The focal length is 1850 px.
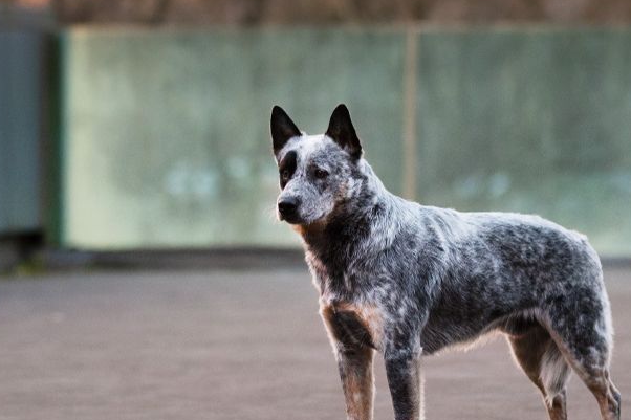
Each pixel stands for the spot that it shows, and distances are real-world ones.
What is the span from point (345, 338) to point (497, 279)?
796mm

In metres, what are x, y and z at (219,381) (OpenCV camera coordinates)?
(-0.64, 1.15, 12.41)

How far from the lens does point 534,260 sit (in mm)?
9029

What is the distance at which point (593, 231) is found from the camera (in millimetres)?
22808

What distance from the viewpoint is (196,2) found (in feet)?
97.2

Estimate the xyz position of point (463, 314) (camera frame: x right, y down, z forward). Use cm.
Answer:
(71, 50, 888)

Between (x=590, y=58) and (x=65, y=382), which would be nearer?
(x=65, y=382)

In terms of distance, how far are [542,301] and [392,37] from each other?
14.4 m

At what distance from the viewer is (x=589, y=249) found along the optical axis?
9236mm

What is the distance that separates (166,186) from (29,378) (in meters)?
10.9

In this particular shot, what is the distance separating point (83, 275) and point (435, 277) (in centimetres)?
1351

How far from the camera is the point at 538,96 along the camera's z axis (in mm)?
22977

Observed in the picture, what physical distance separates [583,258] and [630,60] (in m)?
14.2

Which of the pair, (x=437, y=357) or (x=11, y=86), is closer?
(x=437, y=357)

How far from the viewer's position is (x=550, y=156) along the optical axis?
2292 cm

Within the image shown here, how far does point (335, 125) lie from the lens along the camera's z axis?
27.9 ft

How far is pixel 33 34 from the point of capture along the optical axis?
23.2m

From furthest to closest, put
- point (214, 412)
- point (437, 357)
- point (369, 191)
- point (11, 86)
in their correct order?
point (11, 86)
point (437, 357)
point (214, 412)
point (369, 191)

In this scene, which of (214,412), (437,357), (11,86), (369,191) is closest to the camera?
(369,191)

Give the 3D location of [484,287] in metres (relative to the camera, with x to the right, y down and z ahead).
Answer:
(0.81, 0.37, 8.89)

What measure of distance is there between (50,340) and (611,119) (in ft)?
33.2

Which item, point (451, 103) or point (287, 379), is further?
point (451, 103)

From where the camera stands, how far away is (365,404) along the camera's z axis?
8.81m
